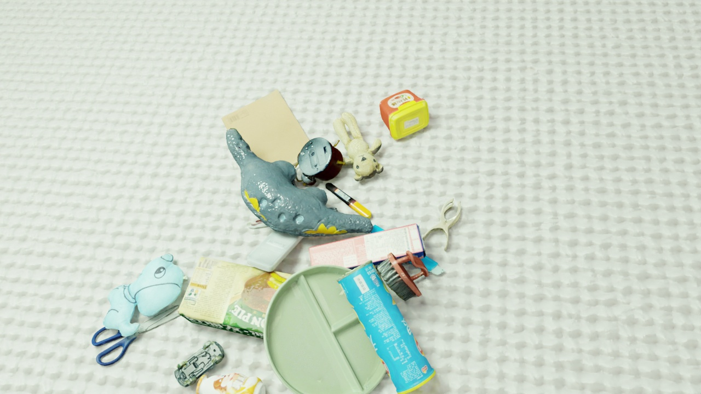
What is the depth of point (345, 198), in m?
1.012
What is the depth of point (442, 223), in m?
0.947
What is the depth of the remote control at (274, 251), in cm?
94.9
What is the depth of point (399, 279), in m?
0.832
